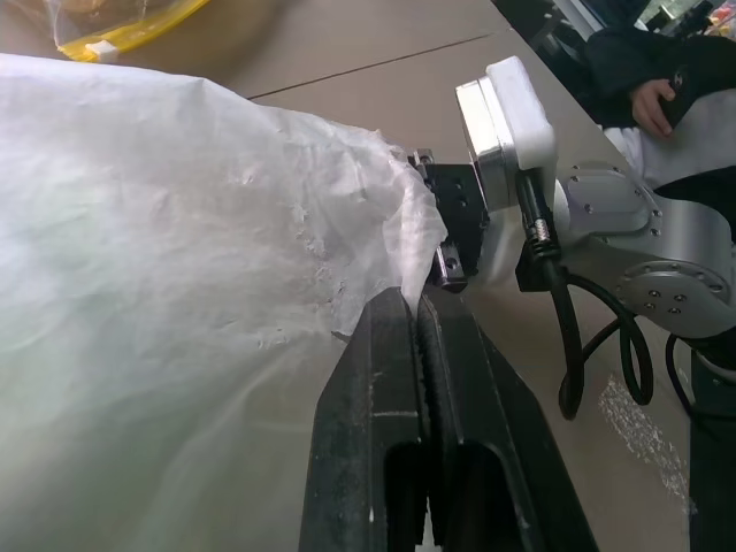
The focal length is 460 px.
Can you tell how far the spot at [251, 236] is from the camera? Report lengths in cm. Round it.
The depth is 11 centimeters.

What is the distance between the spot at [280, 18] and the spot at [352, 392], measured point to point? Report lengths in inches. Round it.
It's about 13 inches.

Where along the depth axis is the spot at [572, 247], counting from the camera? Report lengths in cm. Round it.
22 centimeters.

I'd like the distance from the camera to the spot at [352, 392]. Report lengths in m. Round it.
It's 0.07 meters away.

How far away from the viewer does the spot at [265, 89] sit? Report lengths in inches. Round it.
That's 11 inches.

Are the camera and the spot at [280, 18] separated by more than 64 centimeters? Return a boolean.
false

